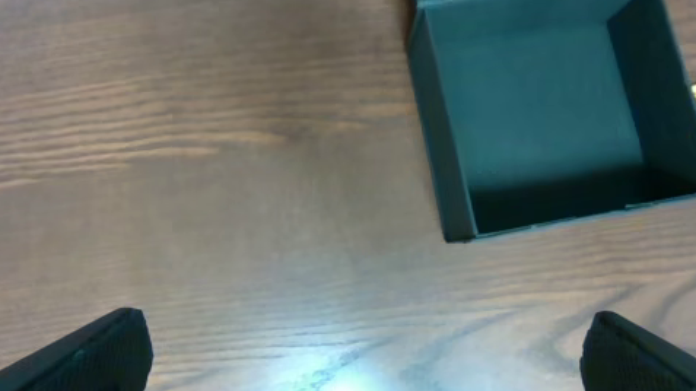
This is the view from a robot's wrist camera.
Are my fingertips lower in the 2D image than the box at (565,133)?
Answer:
Yes.
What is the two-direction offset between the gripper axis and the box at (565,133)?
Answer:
You'd move 18.6 cm to the right and 9.0 cm down.
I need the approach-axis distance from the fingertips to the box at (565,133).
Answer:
Close to 33.3 cm.
